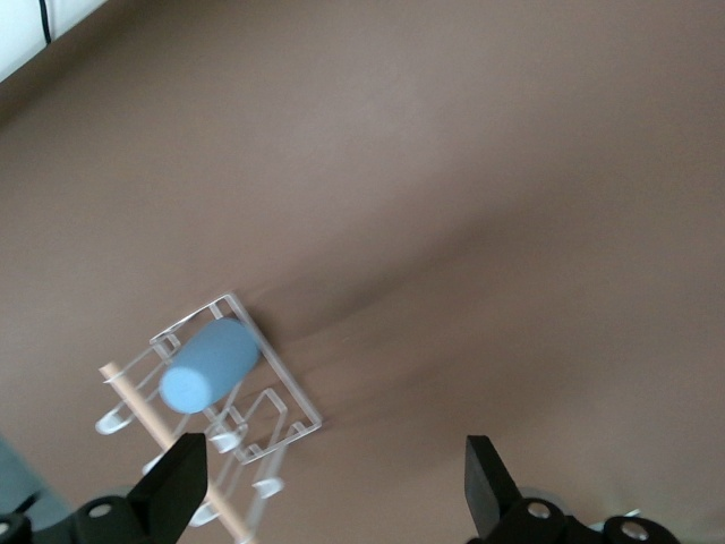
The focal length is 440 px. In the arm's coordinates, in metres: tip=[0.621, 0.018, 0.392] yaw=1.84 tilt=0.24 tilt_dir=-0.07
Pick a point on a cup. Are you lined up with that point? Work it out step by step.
Cup: at (210, 366)
Spot straight below the gripper: (381, 230)
Error right in the image: about -0.172 m
Error up in the image: about -0.113 m
Image right, in the arm's axes = (cos(yaw), sin(yaw)) = (cos(1.84), sin(1.84)) = (-0.266, 0.964)
Image up, in the arm's axes = (-sin(yaw), cos(yaw)) = (-0.964, -0.266)
Move = error right * image right + error up * image up = -0.172 * (-0.266, 0.964) + (-0.113) * (-0.964, -0.266) = (0.155, -0.136) m
Target = tip + move = (0.621, 0.018) + (0.155, -0.136) = (0.776, -0.118) m
Distance to move = sqrt(0.155^2 + (-0.136)^2) = 0.206 m
Lined up (within 0.02 m)? 0.206 >= 0.02, so no
